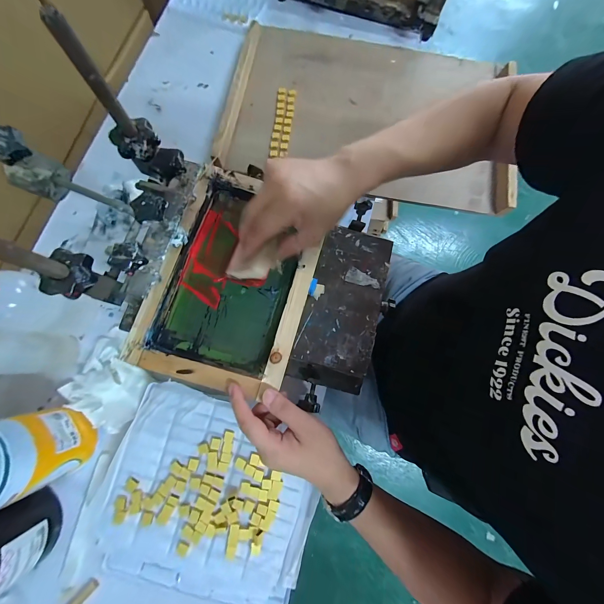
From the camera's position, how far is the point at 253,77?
1.800 ft

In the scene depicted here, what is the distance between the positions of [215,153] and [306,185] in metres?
0.353

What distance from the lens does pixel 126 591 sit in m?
0.379

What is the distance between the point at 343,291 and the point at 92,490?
1.597 feet

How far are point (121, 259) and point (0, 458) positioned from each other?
27.6 centimetres

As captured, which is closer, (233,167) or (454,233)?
(233,167)

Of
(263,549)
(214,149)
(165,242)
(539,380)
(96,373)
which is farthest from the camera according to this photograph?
(214,149)

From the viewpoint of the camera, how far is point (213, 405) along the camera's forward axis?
15.76 inches

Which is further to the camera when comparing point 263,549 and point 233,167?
point 233,167

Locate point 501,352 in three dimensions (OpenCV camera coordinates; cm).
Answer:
(18.0, 4.5, 23.3)

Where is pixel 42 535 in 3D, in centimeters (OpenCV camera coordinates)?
(-35.9, 32.2, 35.8)

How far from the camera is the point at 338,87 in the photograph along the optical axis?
0.577 m

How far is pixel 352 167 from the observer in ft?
0.935

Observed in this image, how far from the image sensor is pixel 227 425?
1.296 ft

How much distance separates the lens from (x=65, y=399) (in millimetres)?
422

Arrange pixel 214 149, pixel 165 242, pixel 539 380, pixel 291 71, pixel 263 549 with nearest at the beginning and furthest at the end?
1. pixel 539 380
2. pixel 165 242
3. pixel 263 549
4. pixel 214 149
5. pixel 291 71

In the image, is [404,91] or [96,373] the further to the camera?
[404,91]

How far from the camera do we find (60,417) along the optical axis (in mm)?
379

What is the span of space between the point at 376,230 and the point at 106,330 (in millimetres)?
928

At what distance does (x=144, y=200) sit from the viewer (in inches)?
11.16

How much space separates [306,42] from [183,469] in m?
0.889

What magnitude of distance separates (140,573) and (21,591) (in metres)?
0.165

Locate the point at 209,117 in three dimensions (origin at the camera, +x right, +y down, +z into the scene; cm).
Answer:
(-20.5, -41.1, 57.7)
